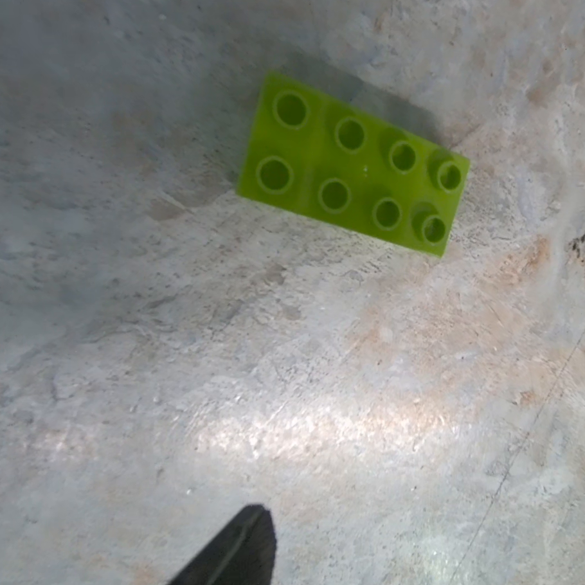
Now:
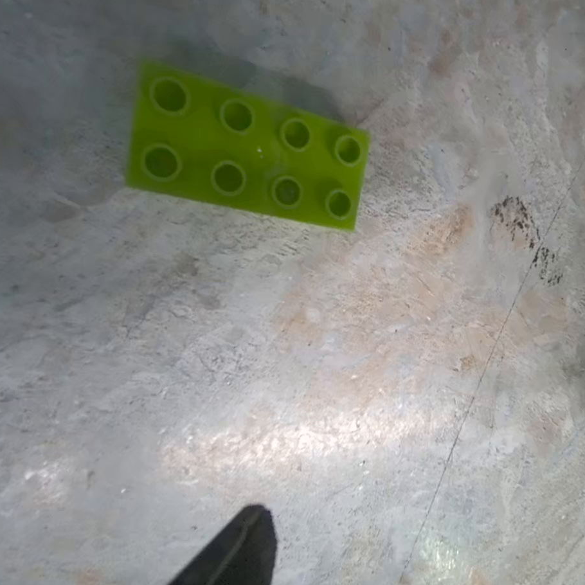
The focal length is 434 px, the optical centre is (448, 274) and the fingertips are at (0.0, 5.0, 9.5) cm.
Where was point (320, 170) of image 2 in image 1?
[420, 194]
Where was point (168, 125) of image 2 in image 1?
[286, 139]
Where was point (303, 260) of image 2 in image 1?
[384, 278]
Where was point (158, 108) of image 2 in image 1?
[279, 121]
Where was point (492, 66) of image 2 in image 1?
out of view
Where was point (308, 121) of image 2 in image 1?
[415, 144]
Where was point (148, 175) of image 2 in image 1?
[261, 187]
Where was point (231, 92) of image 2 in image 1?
[346, 110]
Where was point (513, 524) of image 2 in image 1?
[551, 566]
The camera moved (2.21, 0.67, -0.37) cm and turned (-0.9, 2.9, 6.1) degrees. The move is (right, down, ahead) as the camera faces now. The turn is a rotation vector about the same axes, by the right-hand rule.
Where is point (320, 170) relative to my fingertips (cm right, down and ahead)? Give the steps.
In image 1: (420, 194)
Lens distortion: small
Corrected for the turn = (420, 194) rotated by (0.9, -2.9, -6.1) degrees = (389, 191)
Disparity in x = 389 - 320 = 69 px
Pixels from centre = 389 - 448 = -59 px
Depth = (focal length · move right - pixels from centre · move ahead) / disparity = (434 · 2.21 - (-59) · (-0.37)) / 69 = (959.14 - 21.83) / 69 = 937.31 / 69 = 13.6 cm
Right of the camera ≈ -4.0 cm
Down from the camera ≈ -3.1 cm
From the fingertips = (right, down, depth) - fingertips = (-4.0, -3.1, 13.6) - (0.0, 5.0, 9.5) = (-4.0, -8.1, 4.1) cm
If I closed now, would that point be between the fingertips? no
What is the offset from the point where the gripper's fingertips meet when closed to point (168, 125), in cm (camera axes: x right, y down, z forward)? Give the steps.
In image 1: (286, 139)
Lens distortion: small
Corrected for the turn = (286, 139) rotated by (0.9, -2.9, -6.1) degrees = (245, 148)
Disparity in x = 245 - 168 = 77 px
Pixels from centre = 245 - 448 = -203 px
Depth = (focal length · move right - pixels from centre · move ahead) / disparity = (434 · 2.21 - (-203) · (-0.37)) / 77 = (959.14 - 75.11) / 77 = 884.03 / 77 = 11.5 cm
Right of the camera ≈ -7.4 cm
Down from the camera ≈ -3.7 cm
From the fingertips = (right, down, depth) - fingertips = (-7.4, -3.7, 11.5) - (0.0, 5.0, 9.5) = (-7.4, -8.7, 2.0) cm
If I closed now, would that point be between the fingertips? no
